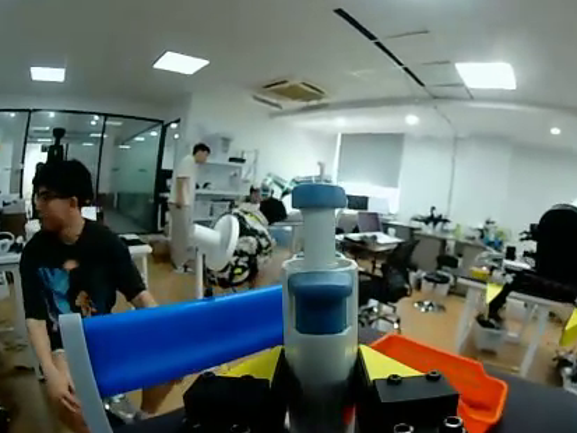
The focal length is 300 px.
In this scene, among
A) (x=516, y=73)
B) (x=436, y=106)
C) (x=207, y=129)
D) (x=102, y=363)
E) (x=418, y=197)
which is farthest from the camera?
(x=418, y=197)

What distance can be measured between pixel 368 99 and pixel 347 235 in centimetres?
250.6

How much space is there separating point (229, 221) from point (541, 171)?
4.766 meters

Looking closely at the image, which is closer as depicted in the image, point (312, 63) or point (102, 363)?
point (102, 363)

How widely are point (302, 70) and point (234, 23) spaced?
4.189 ft

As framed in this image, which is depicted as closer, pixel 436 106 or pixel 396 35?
pixel 396 35

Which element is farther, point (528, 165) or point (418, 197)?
point (418, 197)

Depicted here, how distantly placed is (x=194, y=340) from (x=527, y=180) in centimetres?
522.1

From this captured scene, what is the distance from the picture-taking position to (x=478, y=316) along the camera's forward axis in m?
2.028

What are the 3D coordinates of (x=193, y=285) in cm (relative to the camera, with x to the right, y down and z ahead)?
(-108.0, 75.9, 316.0)

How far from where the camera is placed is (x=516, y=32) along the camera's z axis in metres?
1.442

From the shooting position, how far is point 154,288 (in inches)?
114.90

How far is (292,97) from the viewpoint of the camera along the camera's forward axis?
434.9cm

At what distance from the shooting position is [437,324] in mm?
2498

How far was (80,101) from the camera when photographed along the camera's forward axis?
4.173 meters

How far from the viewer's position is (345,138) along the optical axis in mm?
6365

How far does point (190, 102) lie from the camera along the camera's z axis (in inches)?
176.66

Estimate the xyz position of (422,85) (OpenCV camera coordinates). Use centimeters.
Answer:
(159.9, -164.7, 313.4)

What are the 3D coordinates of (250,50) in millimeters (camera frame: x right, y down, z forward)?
(-453, -1833, 2905)

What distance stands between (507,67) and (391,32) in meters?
1.176

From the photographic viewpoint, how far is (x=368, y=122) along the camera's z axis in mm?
5044

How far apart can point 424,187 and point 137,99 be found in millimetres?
5610

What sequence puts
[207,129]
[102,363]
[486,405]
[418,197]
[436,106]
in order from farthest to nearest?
1. [418,197]
2. [207,129]
3. [436,106]
4. [486,405]
5. [102,363]
